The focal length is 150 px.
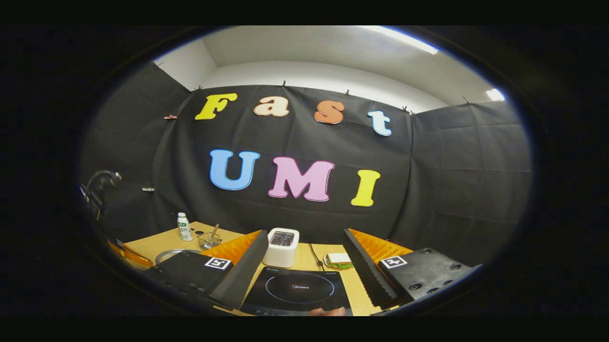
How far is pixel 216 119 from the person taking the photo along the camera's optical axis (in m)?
0.746

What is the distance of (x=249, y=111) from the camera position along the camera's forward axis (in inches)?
32.67

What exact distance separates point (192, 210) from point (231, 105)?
0.930 metres

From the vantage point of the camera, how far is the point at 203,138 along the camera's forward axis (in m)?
0.742

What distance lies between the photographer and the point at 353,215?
2.741 ft

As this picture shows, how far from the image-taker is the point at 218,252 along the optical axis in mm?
83

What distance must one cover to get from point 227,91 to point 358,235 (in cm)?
117.6

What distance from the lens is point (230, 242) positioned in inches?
4.19

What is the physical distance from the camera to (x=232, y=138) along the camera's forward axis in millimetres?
839

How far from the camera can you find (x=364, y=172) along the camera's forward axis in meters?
0.822

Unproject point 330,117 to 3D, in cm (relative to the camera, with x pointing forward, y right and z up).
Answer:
(82.1, 16.3, 46.9)

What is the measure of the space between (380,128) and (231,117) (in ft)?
3.380

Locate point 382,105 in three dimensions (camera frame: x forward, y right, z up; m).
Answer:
(0.799, 0.586, 0.664)

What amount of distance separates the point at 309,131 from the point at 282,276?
849 millimetres

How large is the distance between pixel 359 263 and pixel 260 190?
813 mm

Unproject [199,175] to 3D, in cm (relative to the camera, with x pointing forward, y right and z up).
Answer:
(79.3, -73.5, 5.1)

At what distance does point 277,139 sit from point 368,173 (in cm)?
60.6

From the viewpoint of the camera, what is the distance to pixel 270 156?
33.00 inches
